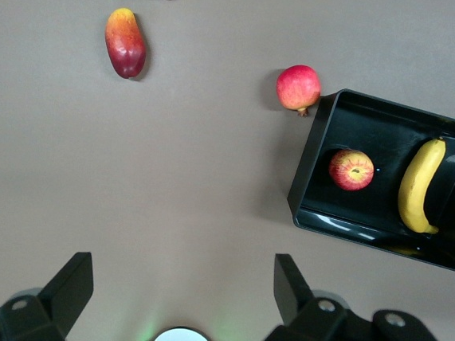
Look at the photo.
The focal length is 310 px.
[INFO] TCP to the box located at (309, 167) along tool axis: 14.4 inches.
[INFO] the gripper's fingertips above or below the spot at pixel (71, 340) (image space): Above.
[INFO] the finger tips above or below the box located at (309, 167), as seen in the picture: Below.
